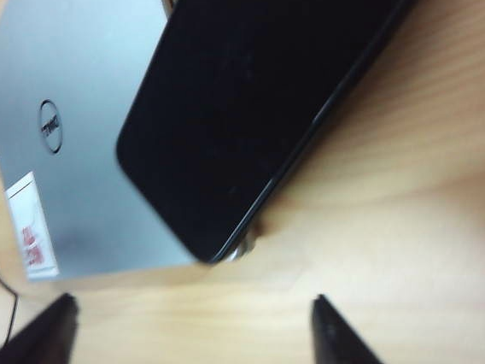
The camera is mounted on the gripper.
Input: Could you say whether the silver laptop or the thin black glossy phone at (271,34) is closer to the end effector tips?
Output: thin black glossy phone
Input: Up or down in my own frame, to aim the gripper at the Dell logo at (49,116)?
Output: down
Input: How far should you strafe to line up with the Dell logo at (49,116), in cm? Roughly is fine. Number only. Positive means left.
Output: 13
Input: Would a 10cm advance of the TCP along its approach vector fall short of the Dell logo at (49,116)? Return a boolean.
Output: True
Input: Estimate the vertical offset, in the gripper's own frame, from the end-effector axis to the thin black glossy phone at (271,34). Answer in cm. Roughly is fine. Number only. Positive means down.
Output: -5
